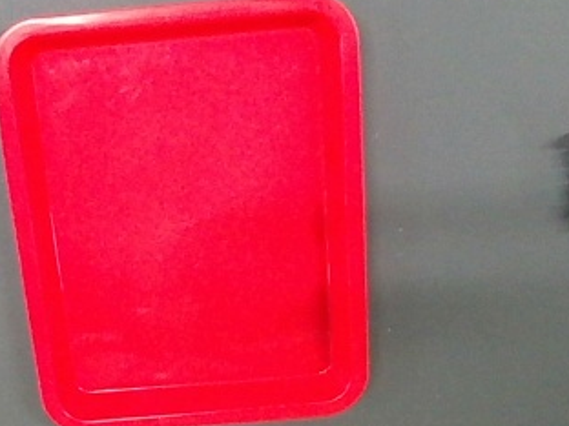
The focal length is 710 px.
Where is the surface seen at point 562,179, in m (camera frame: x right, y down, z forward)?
(0.216, -0.027, 0.596)

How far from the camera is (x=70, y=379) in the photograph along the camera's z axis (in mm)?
569

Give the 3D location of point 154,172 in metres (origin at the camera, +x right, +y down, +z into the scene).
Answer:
(-0.102, -0.032, 0.544)

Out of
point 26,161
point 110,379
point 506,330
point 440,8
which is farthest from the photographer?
point 506,330

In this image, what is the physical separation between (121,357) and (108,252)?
93 mm

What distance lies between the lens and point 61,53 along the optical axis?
51.2 centimetres

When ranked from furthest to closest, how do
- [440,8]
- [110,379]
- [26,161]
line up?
[110,379], [440,8], [26,161]

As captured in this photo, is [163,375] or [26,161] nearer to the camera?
[26,161]

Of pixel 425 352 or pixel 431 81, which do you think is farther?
pixel 425 352

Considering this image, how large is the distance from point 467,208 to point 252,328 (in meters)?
0.20

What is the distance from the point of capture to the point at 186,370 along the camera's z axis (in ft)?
1.94

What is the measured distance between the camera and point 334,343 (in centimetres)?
59.4

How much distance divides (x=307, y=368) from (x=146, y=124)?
24.4 cm

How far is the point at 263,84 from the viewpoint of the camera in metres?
0.54

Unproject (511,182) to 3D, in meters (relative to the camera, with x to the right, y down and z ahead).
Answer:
(0.176, -0.024, 0.591)

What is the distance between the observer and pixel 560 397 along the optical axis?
0.65 metres

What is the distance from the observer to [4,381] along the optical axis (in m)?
0.57

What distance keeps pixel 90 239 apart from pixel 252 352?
16.5 cm

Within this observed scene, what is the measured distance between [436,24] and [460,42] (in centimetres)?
2.3

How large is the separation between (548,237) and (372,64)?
204 mm

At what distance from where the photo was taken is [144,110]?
0.53 m

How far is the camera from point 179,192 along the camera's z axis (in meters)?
0.55
